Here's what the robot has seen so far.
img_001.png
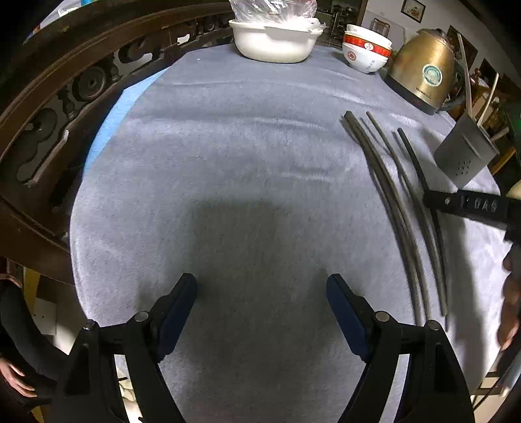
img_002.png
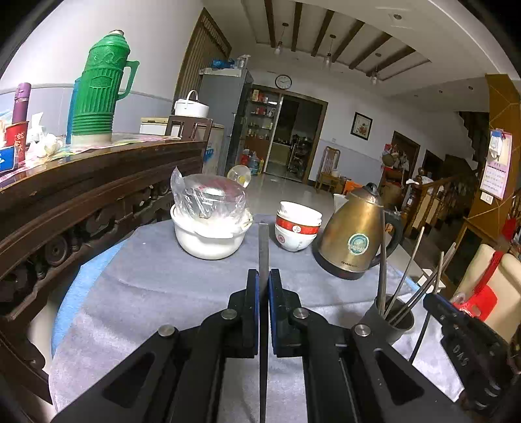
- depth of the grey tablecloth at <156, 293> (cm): 29
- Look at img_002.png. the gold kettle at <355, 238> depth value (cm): 42
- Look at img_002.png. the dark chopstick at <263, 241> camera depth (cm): 13
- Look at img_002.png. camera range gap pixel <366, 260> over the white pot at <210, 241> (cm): 6
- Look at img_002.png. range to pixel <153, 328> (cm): 23
